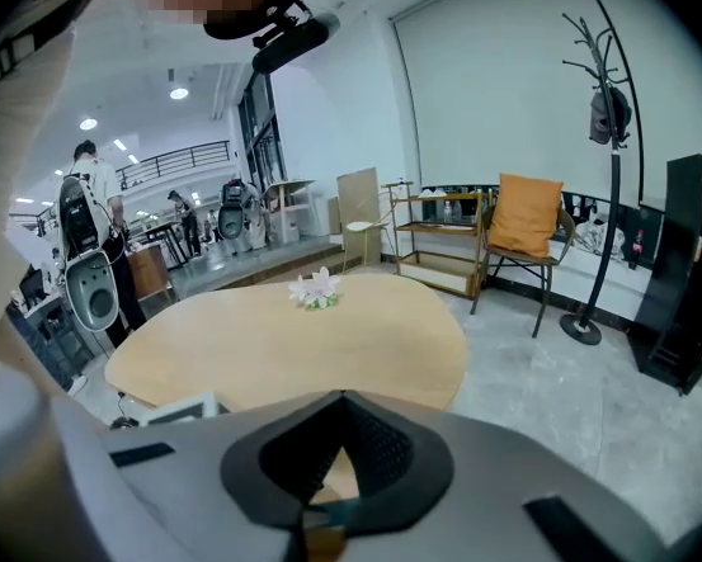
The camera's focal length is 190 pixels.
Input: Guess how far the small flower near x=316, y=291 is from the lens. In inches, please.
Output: Roughly 17.5 in.
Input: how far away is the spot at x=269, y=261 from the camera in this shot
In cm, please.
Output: Roughly 203.1 cm.
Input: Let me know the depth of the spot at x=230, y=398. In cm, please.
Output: Roughly 22.8 cm.
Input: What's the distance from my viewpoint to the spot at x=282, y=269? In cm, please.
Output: Roughly 192.2 cm.
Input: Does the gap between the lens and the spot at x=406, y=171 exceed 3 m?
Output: No.
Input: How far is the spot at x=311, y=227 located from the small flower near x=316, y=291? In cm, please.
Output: Roughly 244.5 cm.
